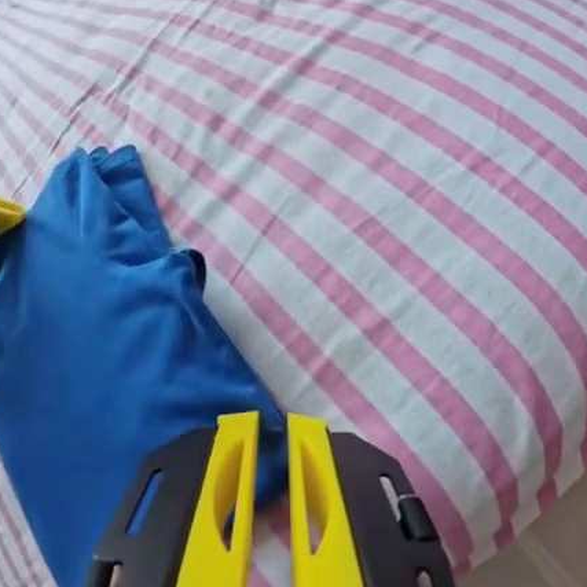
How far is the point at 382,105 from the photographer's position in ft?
1.036

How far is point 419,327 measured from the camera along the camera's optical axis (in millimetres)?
253

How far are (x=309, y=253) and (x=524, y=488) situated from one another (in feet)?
0.761

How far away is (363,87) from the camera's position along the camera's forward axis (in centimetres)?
32.8

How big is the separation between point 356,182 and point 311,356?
0.140 meters

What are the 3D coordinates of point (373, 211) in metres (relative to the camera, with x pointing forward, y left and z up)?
(0.291, -0.058, 0.063)

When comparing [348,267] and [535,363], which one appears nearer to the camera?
[535,363]

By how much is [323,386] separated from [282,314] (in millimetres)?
64

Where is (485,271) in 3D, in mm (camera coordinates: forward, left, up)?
(249, -128, 21)

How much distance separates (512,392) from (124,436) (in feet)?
0.950

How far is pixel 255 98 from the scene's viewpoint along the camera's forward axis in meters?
0.368

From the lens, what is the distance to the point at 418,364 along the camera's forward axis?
24.6cm

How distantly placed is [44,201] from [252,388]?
0.340m

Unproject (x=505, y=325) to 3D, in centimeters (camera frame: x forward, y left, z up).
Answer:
(23.4, -13.7, -1.3)

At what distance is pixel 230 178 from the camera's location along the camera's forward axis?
351 millimetres

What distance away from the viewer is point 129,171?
382mm

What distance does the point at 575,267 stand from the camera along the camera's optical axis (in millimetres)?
230

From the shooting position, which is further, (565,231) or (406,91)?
(406,91)

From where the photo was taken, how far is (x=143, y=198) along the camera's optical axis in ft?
1.204

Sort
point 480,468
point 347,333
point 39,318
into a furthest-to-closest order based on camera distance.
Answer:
point 39,318, point 347,333, point 480,468

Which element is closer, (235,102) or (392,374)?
(392,374)

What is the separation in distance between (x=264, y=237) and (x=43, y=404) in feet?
0.877

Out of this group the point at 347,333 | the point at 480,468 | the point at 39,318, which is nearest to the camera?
the point at 480,468
